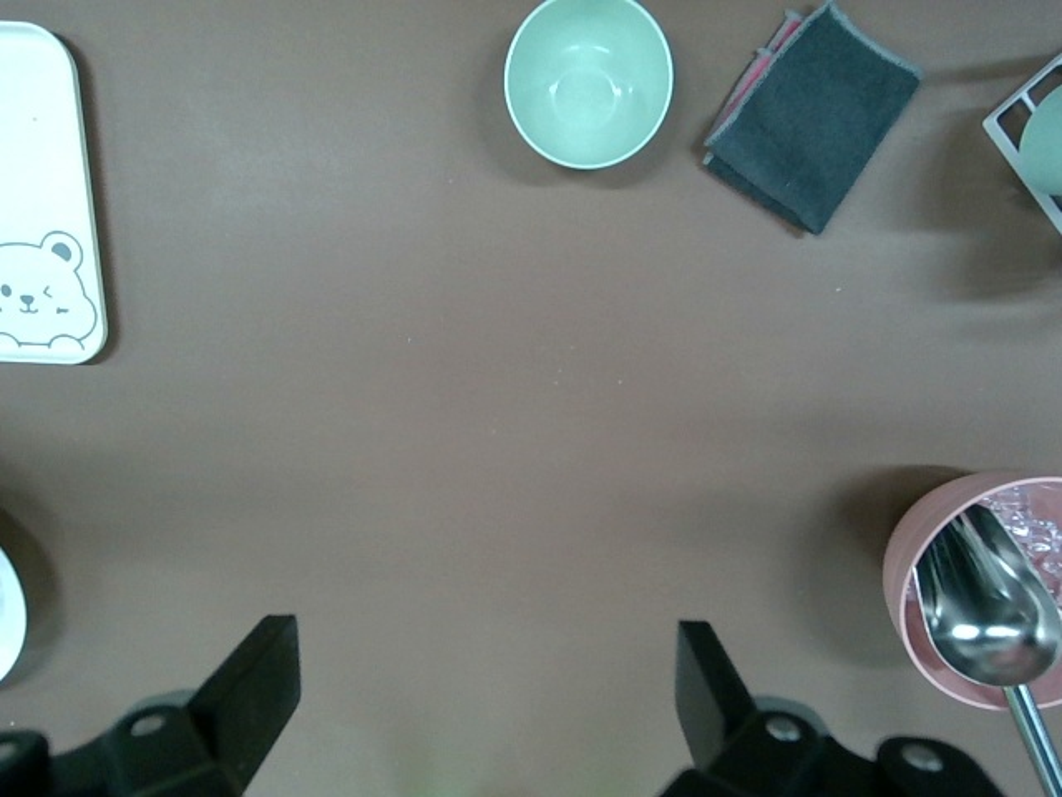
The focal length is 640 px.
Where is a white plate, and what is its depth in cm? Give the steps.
Position in the image: (53, 319)
Opposite edges: (53, 37), (53, 362)
Size in the image = 362 - 37 = 325 px
Physical size ≈ 26.1 cm
Distance = focal length * physical size / size in the image = 640 * 26.1 / 325 = 51.4 cm
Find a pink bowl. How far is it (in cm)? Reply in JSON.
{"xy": [935, 510], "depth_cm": 49.5}
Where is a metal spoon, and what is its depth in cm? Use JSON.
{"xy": [989, 613], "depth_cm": 51.3}
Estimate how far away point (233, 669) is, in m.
0.124
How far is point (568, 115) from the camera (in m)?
0.492
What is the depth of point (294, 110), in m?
0.509
